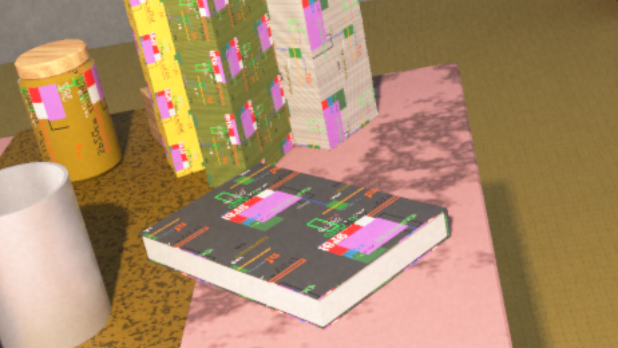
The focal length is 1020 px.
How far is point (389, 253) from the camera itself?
0.706 metres

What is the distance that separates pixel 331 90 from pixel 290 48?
0.170 feet

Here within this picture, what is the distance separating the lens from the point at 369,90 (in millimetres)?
961

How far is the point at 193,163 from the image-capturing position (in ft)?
3.074

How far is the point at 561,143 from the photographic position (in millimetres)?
2659

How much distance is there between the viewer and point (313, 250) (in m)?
0.717

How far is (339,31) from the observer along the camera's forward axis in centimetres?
91.4

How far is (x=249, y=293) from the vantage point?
28.26 inches

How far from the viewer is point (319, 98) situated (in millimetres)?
907

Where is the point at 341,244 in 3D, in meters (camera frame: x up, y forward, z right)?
(-0.049, 0.718, 0.023)

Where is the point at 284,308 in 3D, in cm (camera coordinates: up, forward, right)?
(-9.1, 69.4, -1.7)

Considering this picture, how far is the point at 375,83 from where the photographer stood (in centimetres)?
105.7

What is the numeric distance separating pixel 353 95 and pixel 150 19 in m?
0.198

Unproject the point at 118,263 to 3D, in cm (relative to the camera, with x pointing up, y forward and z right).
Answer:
(-7.1, 80.7, -15.2)
